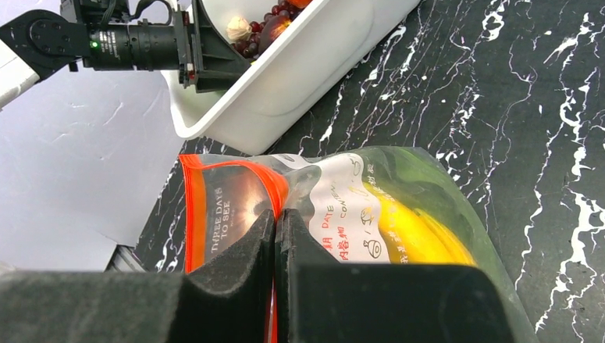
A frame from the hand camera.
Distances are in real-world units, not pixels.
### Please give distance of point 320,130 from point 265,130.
approx. 87 millimetres

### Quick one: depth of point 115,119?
approx. 690 millimetres

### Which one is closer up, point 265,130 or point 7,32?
point 7,32

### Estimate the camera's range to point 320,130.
approx. 527 millimetres

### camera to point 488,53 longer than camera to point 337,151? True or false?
false

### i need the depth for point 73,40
approx. 369 millimetres

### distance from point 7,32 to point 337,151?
approx. 399 millimetres

